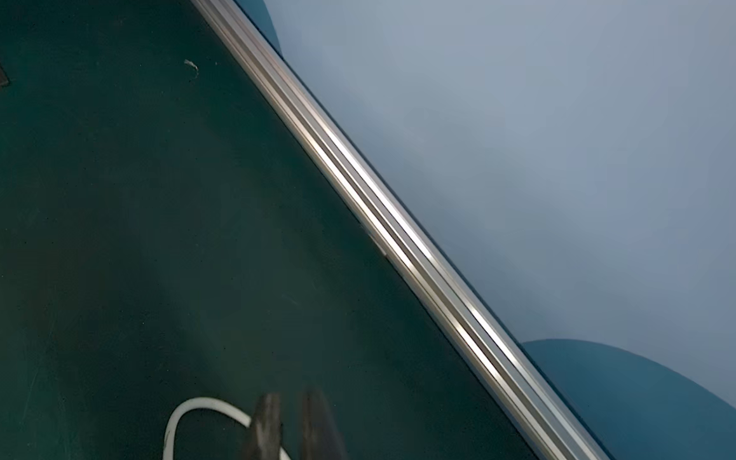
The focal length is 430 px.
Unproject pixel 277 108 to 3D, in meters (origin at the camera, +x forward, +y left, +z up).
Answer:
(0.482, 0.108, 0.134)

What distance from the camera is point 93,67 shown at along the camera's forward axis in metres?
0.460

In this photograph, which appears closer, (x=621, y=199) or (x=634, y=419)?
(x=621, y=199)

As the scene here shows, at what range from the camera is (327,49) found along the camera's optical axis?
48.1 centimetres

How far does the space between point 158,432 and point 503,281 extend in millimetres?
341

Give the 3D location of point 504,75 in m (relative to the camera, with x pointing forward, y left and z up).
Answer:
(0.380, -0.110, 0.123)

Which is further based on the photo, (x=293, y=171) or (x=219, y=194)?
(x=293, y=171)

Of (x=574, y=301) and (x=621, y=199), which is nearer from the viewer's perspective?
(x=621, y=199)

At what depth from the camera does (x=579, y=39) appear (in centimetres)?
33.9

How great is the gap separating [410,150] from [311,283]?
170 mm

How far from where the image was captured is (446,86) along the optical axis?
41.5cm

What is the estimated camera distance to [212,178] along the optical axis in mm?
471

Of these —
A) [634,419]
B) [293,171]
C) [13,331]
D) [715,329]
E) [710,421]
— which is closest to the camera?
[13,331]

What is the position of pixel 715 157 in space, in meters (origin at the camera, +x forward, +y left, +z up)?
(0.327, -0.219, 0.047)

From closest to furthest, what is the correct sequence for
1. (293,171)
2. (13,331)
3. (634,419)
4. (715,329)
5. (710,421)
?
(13,331) < (715,329) < (710,421) < (634,419) < (293,171)

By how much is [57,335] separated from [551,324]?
440 millimetres

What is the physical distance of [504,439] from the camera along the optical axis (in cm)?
49.9

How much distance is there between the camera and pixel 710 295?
363 mm

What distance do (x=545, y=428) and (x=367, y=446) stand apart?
0.506ft

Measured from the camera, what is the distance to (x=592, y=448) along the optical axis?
0.429m

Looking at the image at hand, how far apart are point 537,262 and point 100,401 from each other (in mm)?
393

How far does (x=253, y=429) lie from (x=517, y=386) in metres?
0.387

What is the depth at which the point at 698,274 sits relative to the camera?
36.1 cm
